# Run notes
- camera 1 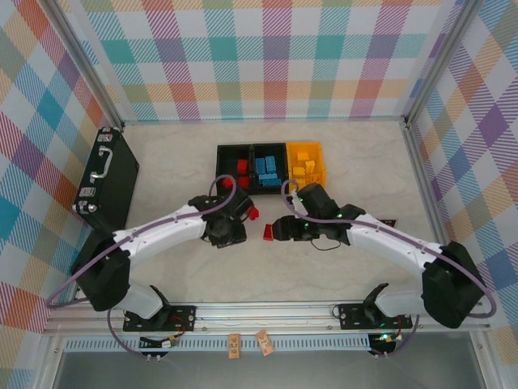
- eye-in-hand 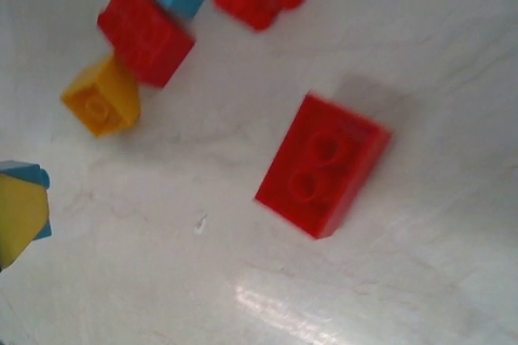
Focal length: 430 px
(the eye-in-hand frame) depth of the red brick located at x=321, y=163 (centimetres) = 16.1
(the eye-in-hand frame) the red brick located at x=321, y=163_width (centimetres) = 3.5
